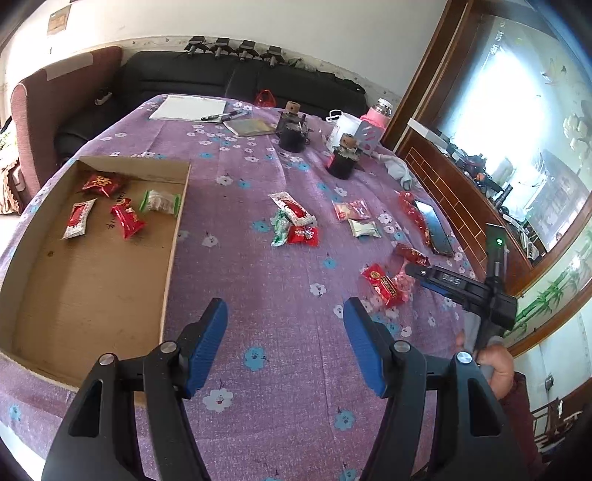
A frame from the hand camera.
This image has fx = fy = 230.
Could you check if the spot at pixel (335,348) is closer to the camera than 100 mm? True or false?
false
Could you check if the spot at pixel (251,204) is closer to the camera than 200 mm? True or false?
false
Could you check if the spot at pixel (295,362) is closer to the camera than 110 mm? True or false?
false
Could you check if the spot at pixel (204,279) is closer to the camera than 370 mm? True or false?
true
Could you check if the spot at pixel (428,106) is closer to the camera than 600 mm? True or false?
false
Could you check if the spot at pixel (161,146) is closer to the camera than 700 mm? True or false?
true
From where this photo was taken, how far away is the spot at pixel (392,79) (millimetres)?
1396
